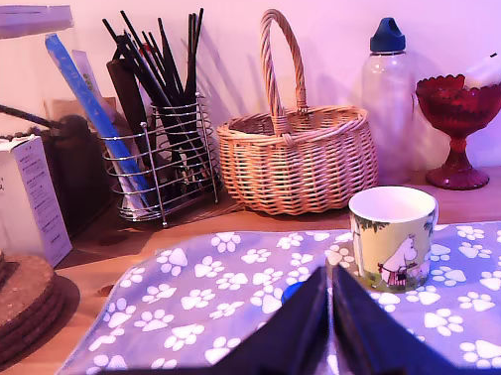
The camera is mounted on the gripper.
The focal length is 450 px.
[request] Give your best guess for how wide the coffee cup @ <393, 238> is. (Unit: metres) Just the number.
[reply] 0.070
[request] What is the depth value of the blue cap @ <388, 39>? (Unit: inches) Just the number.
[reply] 25.0
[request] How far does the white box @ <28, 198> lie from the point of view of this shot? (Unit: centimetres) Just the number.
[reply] 48.1
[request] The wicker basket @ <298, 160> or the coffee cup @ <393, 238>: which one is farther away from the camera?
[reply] wicker basket
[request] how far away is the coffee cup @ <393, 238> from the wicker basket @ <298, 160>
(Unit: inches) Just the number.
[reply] 8.0
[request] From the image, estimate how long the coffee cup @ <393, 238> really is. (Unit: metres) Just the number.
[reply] 0.103
